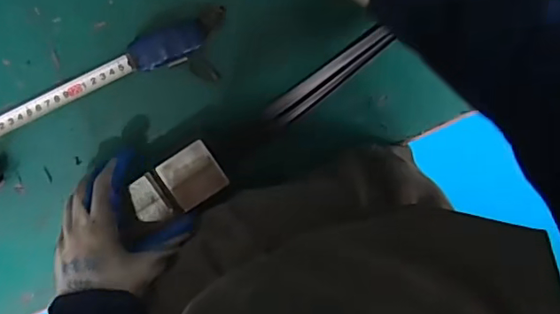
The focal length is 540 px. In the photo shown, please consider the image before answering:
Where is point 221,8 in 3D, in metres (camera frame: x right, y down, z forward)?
(-0.057, -0.146, 0.512)

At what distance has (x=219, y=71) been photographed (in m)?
0.53

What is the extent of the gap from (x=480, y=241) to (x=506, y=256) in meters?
0.02

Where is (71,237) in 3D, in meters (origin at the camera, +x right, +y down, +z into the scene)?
(-0.172, 0.065, 0.441)

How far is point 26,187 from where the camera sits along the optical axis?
0.53m

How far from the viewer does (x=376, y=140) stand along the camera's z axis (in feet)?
1.83

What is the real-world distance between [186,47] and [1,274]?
304mm

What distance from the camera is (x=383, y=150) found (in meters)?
0.53

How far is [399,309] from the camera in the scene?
9.23 inches

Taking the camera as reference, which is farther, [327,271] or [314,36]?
[314,36]

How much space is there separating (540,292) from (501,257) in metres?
0.04

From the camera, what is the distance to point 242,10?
51.9cm

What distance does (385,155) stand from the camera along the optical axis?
0.52 m

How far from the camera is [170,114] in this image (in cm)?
53.6

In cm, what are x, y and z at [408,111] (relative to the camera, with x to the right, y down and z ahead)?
(13.2, -4.9, 56.7)

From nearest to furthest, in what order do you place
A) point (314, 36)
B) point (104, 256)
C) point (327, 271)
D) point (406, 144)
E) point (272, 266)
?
point (327, 271) → point (272, 266) → point (104, 256) → point (314, 36) → point (406, 144)

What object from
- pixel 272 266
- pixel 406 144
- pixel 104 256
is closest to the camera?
pixel 272 266

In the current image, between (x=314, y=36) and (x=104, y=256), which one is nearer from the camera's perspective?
(x=104, y=256)

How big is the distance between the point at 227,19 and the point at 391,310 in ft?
1.19

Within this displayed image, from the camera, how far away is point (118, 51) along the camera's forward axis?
20.41 inches

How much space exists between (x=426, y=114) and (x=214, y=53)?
0.23m

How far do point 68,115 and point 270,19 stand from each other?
0.725ft

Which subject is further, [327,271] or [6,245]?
[6,245]
